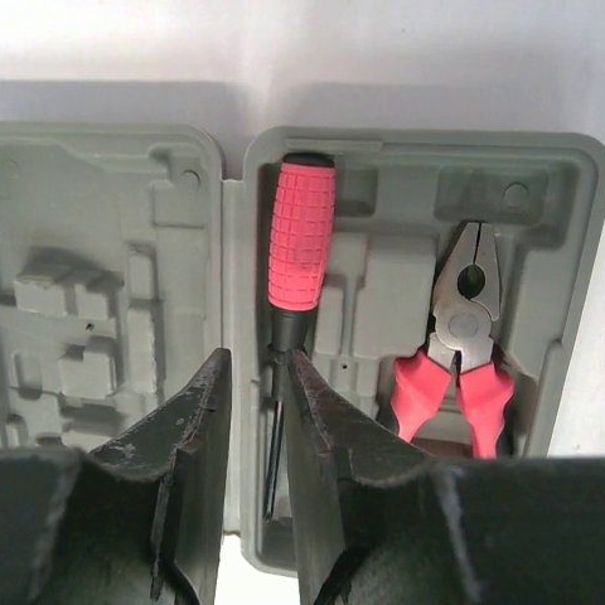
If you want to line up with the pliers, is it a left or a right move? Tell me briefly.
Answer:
Right, no doubt.
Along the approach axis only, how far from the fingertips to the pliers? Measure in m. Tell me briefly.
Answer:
About 0.039 metres.
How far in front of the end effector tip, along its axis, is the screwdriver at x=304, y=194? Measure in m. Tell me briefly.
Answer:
Still 0.059 metres.
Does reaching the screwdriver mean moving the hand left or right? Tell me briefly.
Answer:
Right, I think.
